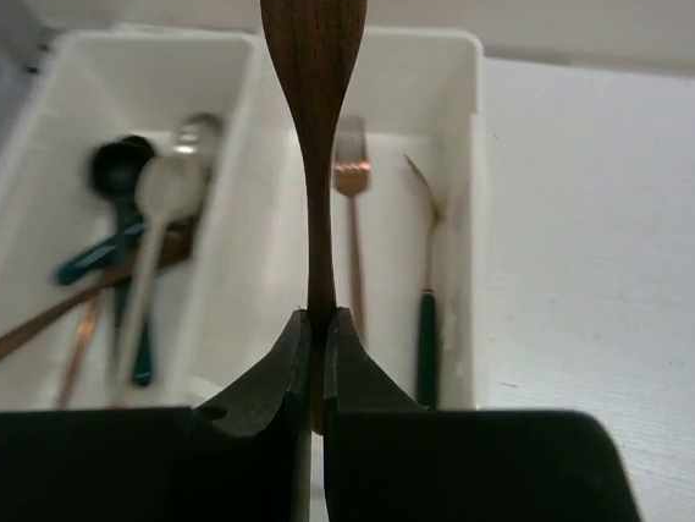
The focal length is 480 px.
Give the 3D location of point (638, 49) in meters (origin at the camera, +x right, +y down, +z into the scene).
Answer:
(0.231, -0.168, 0.381)

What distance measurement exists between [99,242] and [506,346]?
0.285m

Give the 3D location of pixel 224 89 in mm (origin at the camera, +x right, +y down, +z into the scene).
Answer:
(-91, -125, 351)

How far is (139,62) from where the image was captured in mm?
339

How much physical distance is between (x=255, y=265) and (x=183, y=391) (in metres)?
0.118

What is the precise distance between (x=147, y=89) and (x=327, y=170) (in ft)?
0.957

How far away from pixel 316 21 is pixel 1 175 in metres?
0.258

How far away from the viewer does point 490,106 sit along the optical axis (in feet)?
1.273

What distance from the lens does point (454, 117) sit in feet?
1.097

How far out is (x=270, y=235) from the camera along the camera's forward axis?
342 mm

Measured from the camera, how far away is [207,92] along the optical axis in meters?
0.356

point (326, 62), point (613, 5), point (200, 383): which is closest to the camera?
point (326, 62)

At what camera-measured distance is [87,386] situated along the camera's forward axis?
0.314 meters

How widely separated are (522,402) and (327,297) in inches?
8.15

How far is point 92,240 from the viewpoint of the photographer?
1.176ft

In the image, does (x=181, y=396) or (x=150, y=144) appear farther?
(x=150, y=144)

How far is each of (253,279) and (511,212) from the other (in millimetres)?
189

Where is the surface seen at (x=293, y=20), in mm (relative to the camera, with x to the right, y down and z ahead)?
(-13, -57, 114)

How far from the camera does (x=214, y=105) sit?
14.38 inches

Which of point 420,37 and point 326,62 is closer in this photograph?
point 326,62

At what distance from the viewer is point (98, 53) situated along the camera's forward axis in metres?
0.336

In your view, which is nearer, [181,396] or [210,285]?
[181,396]

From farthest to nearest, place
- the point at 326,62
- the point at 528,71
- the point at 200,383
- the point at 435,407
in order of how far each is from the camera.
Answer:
the point at 528,71 > the point at 435,407 > the point at 200,383 > the point at 326,62
